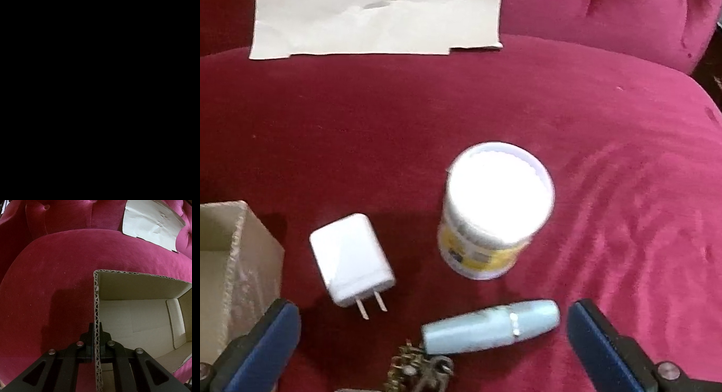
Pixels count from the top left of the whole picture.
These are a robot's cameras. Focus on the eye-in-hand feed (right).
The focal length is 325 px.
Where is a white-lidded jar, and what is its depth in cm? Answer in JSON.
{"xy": [494, 211], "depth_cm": 16.2}
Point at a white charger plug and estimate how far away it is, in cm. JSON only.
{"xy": [349, 258], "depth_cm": 19.8}
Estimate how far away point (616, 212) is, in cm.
24.8
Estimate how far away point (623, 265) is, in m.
0.227
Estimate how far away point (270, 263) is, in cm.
19.0
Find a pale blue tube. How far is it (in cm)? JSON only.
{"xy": [488, 329], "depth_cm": 18.4}
